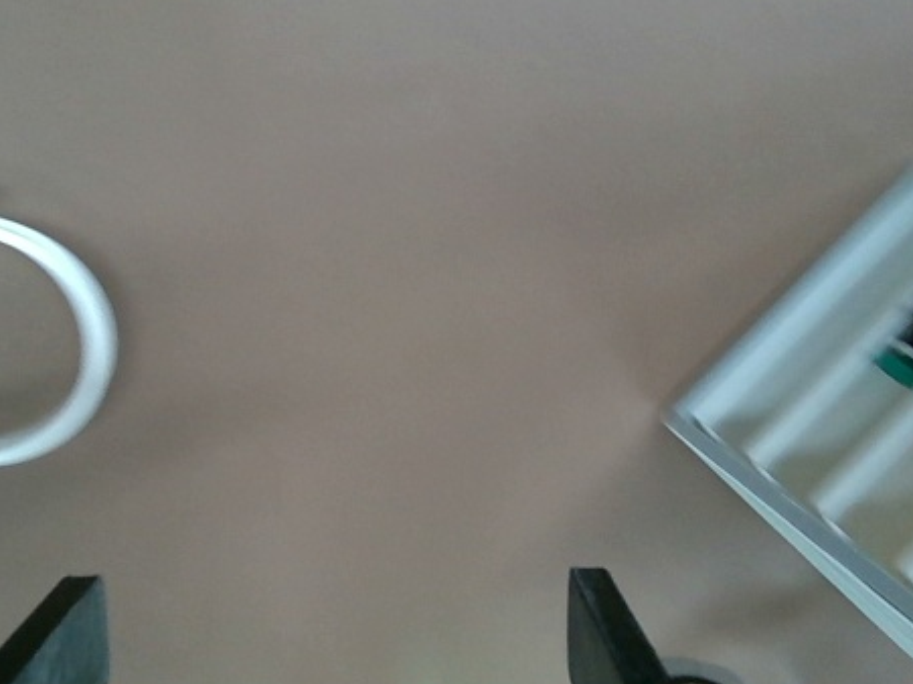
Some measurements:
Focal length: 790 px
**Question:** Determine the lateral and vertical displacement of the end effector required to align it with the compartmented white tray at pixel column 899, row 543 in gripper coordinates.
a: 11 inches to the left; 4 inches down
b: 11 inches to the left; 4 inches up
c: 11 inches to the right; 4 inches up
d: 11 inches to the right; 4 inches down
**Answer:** d: 11 inches to the right; 4 inches down

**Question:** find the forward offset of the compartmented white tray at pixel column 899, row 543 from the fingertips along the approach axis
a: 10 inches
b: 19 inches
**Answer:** a: 10 inches

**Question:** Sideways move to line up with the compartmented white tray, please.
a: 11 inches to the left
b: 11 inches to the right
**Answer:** b: 11 inches to the right

